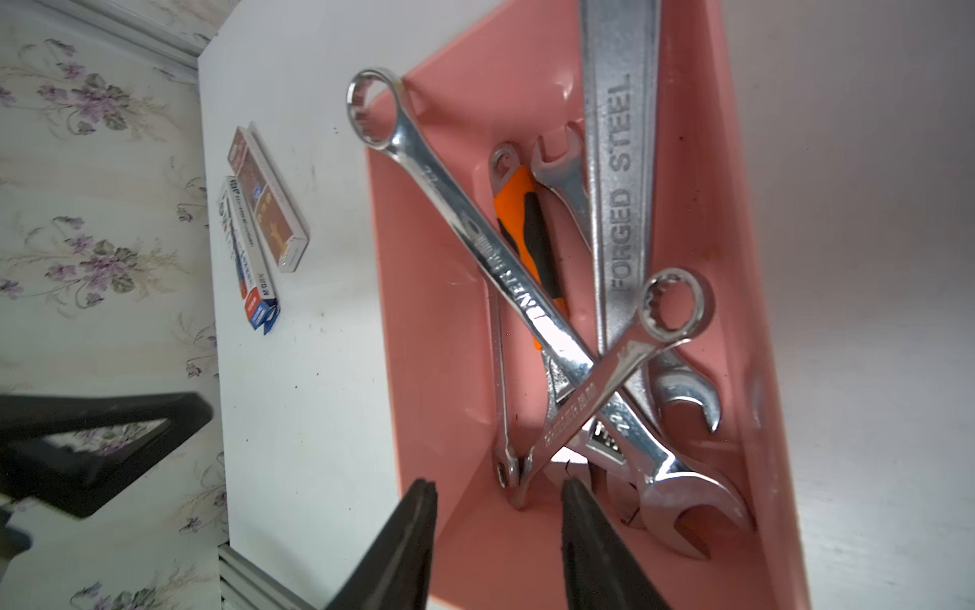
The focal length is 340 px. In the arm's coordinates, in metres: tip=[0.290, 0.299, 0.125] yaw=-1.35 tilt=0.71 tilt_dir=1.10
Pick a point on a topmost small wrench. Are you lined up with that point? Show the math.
Topmost small wrench: at (606, 391)
Where the gripper would land if lowered straight down: (576, 420)
Offset right in the picture ≈ 0.015 m
Offset up in the picture ≈ 0.017 m
Picture right, in the arm's axes = (cos(yaw), sin(yaw)) = (cos(-1.35), sin(-1.35)) = (0.219, -0.976)
Picture up, in the arm's axes = (-sin(yaw), cos(yaw)) = (0.976, 0.219)
Move = offset right * picture right + offset up * picture up = 0.015 * (0.219, -0.976) + 0.017 * (0.976, 0.219) = (0.020, -0.011) m
New position = tip + move = (0.290, 0.299) + (0.020, -0.011) = (0.310, 0.288) m
Length of the move = sqrt(0.020^2 + (-0.011)^2) = 0.023 m
Lined up (within 0.02 m)? 0.023 >= 0.02, so no
